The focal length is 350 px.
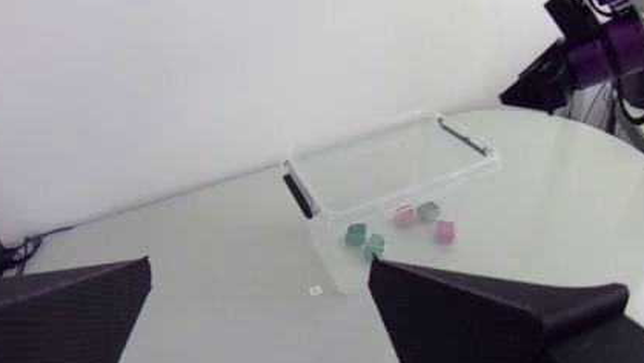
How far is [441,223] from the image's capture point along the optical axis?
1.860 ft

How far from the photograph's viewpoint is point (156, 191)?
0.73 m

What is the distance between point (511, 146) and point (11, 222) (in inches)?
49.55

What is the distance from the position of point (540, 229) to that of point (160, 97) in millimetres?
781

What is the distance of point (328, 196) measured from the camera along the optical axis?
57.2 cm

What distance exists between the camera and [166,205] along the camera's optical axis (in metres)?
0.72

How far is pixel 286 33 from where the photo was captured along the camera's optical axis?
677mm

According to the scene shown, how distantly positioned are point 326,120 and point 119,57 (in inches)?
19.19

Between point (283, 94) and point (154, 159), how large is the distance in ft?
1.04

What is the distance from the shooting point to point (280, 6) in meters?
0.64

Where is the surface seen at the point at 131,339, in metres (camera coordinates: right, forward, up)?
(-0.280, 0.434, -0.245)

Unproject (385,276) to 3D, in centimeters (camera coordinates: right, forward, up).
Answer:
(1.9, 10.0, -2.8)

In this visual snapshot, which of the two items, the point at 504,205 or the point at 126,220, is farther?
the point at 126,220

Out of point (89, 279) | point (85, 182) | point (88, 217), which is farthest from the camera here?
point (88, 217)

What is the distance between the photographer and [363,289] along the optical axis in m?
0.50

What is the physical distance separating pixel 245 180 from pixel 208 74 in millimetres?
254

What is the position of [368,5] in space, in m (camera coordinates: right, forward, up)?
(0.118, 0.719, 0.395)

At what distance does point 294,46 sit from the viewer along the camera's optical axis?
0.70 metres

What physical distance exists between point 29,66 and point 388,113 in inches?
33.25

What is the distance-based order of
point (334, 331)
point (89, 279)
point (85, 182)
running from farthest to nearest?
point (85, 182)
point (334, 331)
point (89, 279)

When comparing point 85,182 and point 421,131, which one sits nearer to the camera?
point 421,131

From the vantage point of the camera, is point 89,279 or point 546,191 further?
point 546,191

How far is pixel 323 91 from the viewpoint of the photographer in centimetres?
78.3
